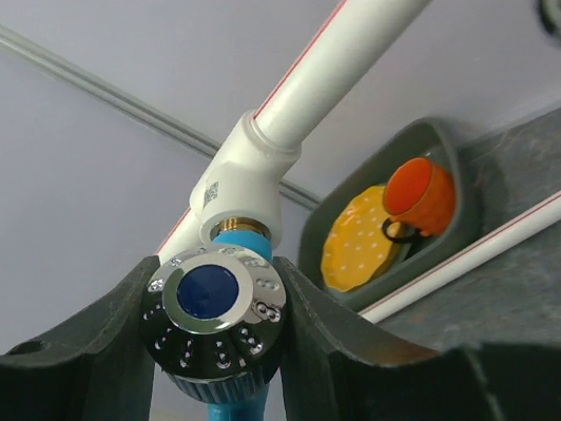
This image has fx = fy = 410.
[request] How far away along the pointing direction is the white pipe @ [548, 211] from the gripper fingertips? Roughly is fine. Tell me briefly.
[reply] Around 8 inches to go.
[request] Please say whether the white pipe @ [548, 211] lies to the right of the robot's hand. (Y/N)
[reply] Y
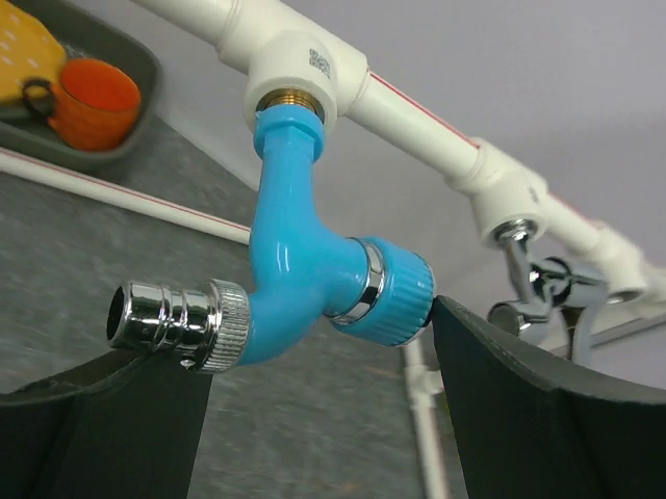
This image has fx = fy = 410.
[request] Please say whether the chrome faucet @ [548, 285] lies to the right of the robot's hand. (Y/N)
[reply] Y
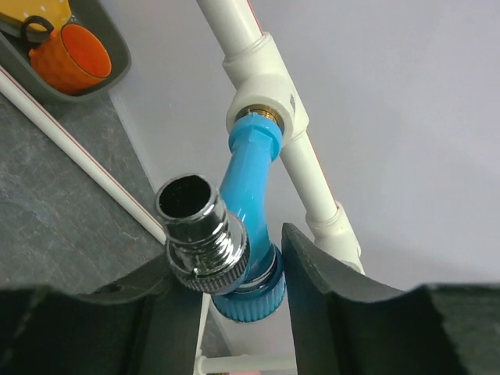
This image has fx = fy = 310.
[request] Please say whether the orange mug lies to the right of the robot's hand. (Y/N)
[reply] N
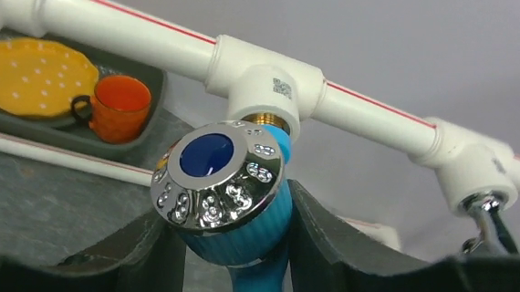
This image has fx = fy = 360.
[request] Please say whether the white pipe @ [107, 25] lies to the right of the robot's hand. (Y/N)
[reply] N
